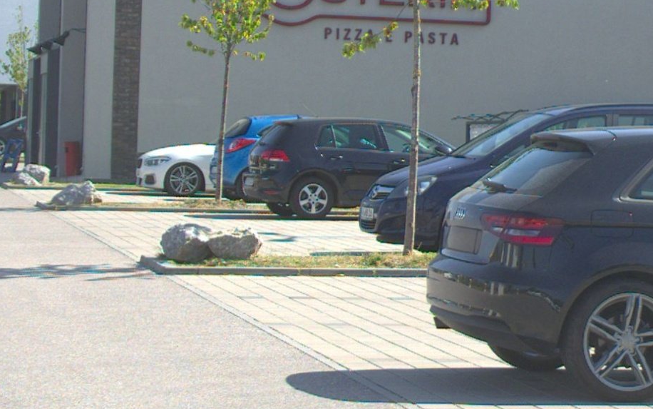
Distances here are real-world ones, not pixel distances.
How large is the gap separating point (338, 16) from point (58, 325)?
32.7m

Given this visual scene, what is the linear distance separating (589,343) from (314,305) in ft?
22.1

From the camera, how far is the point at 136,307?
18509mm

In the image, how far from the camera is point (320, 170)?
34611 millimetres

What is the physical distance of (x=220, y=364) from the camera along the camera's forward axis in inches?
572

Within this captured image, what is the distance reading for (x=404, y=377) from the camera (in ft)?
45.6

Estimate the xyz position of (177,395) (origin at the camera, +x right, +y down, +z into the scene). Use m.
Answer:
(-0.78, 1.00, 12.91)

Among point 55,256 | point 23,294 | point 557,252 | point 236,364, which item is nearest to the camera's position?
point 557,252

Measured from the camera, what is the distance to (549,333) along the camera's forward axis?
12.3 metres

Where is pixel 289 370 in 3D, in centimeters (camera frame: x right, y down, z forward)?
(-22, 95, 1415)

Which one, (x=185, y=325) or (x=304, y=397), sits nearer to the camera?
(x=304, y=397)

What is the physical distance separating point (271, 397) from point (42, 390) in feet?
4.31

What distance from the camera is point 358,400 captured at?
497 inches

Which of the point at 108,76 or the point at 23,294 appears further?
the point at 108,76

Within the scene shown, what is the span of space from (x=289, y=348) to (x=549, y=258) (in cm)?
349

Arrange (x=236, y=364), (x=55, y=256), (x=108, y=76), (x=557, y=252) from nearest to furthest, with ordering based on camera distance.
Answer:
(x=557, y=252), (x=236, y=364), (x=55, y=256), (x=108, y=76)

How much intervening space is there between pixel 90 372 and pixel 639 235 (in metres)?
3.50

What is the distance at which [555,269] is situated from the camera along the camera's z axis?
12.4 meters

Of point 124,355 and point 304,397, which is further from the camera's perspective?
point 124,355

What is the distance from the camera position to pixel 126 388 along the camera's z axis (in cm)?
1333

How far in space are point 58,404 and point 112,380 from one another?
118cm

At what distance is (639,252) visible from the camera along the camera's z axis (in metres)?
12.4

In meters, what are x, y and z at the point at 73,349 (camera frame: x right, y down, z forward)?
(-1.58, 0.90, 15.44)
